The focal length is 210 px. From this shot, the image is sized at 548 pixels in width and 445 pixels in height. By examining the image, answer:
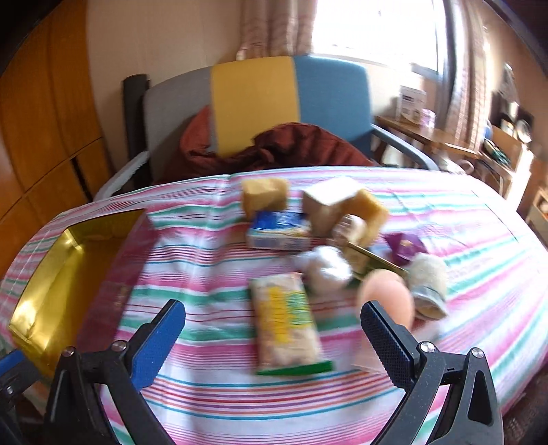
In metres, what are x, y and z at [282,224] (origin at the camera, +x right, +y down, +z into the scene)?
(0.013, -0.018, 0.262)

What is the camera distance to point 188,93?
0.748 m

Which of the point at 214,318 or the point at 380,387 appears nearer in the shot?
the point at 380,387

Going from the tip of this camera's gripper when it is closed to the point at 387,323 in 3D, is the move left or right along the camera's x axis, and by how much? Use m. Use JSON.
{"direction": "right", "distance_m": 0.050}

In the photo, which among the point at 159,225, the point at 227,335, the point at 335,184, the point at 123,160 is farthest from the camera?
the point at 123,160

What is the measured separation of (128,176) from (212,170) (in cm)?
41.8

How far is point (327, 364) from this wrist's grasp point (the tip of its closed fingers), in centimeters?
7.6

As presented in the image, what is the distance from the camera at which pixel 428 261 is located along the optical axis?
180mm

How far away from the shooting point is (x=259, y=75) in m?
0.726

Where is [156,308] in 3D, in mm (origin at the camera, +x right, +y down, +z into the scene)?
(-133, 79, 206)

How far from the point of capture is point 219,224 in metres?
0.319

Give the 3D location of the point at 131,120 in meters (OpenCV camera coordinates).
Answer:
(-0.767, -0.646, 0.814)

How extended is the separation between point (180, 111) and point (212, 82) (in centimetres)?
19.9

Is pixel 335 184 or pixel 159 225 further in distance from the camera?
pixel 159 225

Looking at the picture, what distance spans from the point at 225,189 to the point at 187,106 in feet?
2.301

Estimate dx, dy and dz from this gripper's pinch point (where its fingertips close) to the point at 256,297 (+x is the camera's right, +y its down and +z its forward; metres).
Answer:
(-0.016, 0.019, 0.064)

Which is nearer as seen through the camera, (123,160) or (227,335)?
(227,335)

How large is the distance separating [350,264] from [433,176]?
46.7cm

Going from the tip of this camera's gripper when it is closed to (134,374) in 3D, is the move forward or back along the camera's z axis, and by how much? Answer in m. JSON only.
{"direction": "back", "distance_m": 0.077}

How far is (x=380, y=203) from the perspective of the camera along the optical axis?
23.1cm

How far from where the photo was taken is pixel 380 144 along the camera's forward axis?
3.749ft

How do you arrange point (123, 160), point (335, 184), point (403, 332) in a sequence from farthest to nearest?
point (123, 160) > point (335, 184) > point (403, 332)

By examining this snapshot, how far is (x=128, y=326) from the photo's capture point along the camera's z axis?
0.187m

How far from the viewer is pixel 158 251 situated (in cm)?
27.8

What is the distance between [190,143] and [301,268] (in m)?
0.717

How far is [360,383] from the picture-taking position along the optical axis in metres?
0.137

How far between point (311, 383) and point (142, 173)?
45.88 inches
